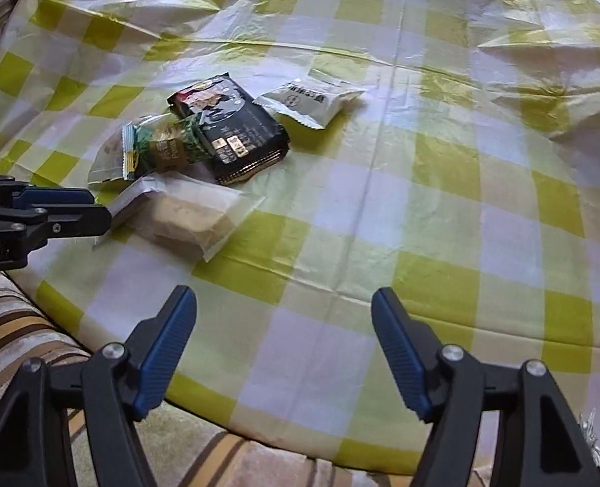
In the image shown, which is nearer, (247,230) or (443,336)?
(443,336)

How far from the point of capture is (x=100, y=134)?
0.245 m

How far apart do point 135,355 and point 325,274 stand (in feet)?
0.389

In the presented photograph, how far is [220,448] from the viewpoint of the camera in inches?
4.61

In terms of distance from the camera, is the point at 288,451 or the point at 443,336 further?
the point at 443,336

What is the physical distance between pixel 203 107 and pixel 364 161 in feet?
0.450

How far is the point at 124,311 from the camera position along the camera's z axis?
165 millimetres

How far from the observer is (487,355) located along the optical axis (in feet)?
0.477

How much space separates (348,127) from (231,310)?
6.41 inches

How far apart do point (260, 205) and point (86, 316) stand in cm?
13.9

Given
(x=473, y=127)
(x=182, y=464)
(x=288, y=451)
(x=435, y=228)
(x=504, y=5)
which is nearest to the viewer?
(x=182, y=464)

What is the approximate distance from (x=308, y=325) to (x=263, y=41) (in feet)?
1.022

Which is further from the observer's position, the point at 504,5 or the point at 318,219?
the point at 504,5

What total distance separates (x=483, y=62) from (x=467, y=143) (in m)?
0.144

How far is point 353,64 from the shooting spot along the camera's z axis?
275 mm

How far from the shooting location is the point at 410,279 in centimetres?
17.0

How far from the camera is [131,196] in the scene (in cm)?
18.1

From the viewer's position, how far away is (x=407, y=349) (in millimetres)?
84

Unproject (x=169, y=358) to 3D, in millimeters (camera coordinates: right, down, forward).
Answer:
(-38, 35, 83)

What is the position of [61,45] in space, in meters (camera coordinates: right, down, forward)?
(-0.335, -0.267, 0.266)

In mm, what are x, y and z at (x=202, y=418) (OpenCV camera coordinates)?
(-49, 94, 139)

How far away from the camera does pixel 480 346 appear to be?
0.149 m

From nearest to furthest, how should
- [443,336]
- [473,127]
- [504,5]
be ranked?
[443,336], [473,127], [504,5]
